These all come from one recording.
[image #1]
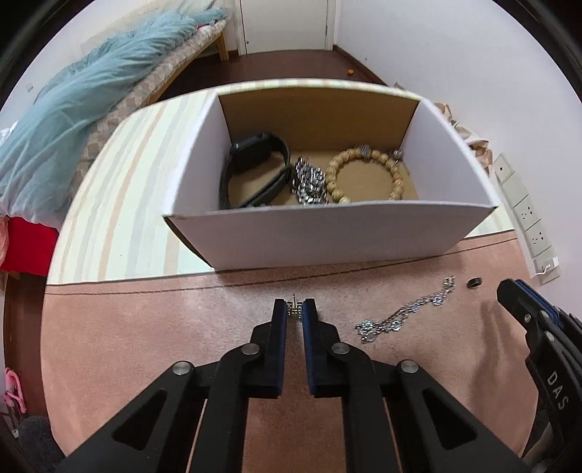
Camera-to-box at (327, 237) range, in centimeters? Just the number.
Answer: 11.2
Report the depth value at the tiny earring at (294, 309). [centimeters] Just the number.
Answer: 13.7
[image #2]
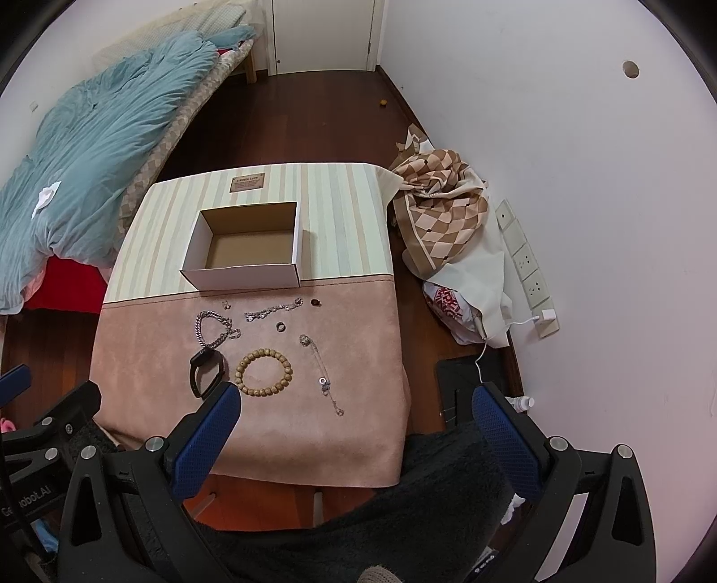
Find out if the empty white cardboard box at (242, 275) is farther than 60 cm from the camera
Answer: no
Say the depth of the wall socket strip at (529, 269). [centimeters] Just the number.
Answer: 69.2
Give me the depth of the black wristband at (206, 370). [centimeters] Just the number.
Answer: 36.4
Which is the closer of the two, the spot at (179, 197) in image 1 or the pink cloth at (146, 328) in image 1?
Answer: spot at (179, 197) in image 1
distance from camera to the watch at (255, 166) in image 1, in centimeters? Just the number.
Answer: 18.7
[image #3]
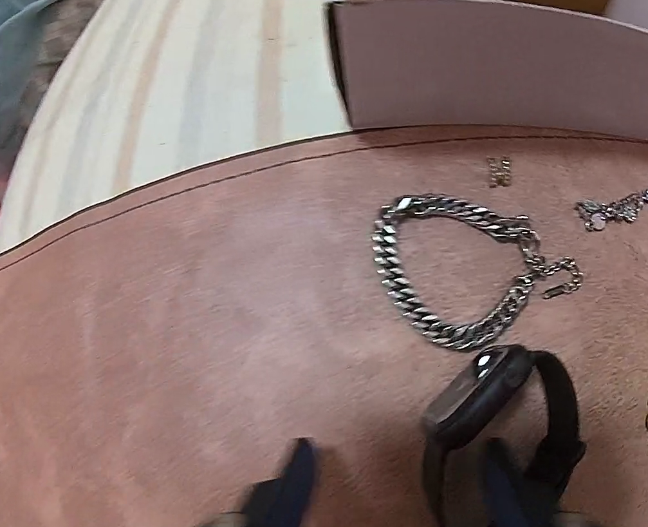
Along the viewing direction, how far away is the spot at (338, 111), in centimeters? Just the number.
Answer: 17.8
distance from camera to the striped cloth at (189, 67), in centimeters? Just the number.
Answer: 21.2
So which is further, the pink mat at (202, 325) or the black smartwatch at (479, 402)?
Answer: pink mat
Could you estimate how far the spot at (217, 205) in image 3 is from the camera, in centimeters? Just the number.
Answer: 17.0
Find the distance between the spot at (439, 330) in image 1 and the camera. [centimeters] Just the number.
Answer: 12.8
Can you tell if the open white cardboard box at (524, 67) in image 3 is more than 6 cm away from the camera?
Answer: yes
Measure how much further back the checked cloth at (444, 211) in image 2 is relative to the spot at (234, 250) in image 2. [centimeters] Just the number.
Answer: 39.8
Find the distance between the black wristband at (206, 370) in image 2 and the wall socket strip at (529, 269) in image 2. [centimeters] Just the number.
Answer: 82.6
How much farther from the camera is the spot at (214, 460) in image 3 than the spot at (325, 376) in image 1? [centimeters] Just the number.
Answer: 6.9
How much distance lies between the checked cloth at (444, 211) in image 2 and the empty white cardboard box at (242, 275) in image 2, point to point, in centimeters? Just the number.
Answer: 70.3
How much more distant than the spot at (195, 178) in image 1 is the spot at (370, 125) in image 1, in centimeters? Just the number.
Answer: 5.9
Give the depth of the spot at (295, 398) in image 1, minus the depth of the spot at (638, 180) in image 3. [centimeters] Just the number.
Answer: -3.0
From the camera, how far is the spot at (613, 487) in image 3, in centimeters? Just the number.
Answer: 10.2
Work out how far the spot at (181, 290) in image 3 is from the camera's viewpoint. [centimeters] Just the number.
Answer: 16.0
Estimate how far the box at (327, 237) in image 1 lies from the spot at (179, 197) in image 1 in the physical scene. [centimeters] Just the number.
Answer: 7.6
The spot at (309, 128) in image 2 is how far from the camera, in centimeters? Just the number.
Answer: 132.3
